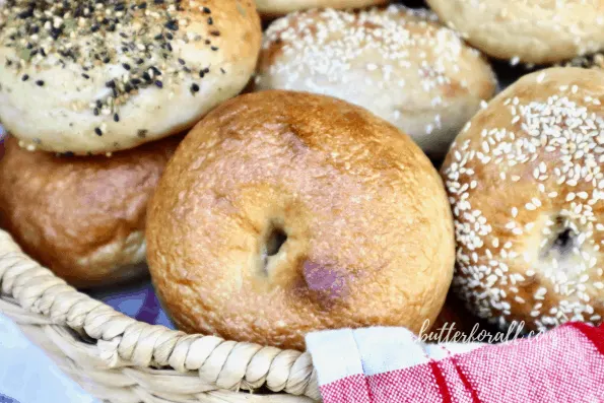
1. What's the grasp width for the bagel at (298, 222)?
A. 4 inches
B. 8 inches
A
